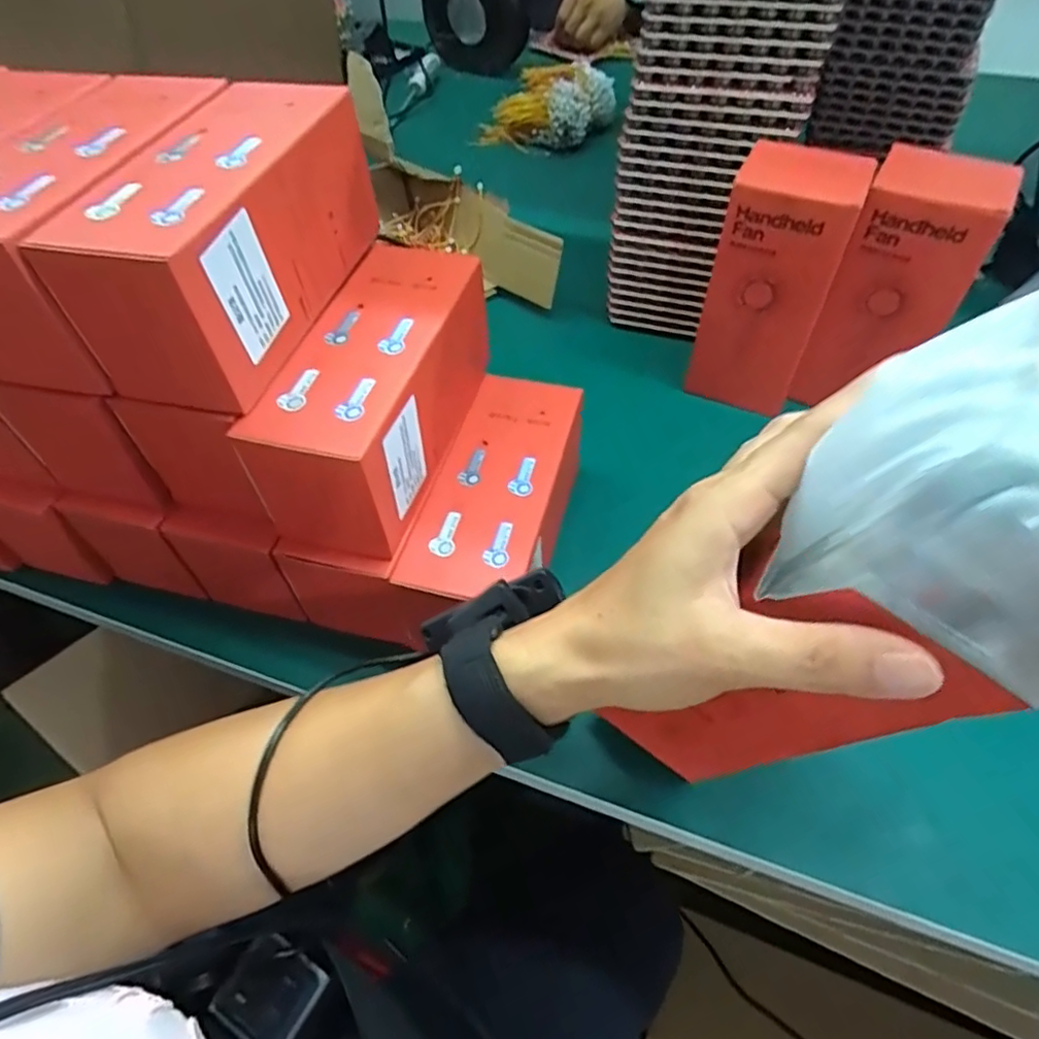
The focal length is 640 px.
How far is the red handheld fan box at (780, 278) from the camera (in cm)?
50.1
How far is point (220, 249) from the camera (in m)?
0.307
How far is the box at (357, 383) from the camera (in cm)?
39.7
